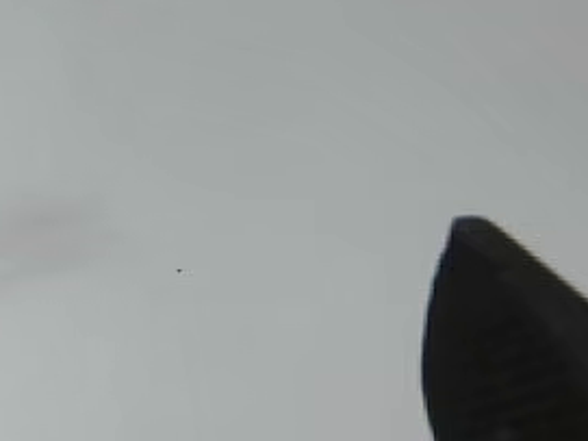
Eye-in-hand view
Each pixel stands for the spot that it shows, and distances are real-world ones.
Compute the norm of the vector from the point at (161,259) to the point at (66,355). 4.6 centimeters.
depth of the point at (66,355) 35.5 centimeters.
At what distance from the camera does the point at (161,259) appear? 37.2 centimeters.
Between the point at (74,439) and the point at (37,137), what's closest to the camera? The point at (74,439).
What's the camera depth reading for the point at (369,161)? 39.4 centimeters.
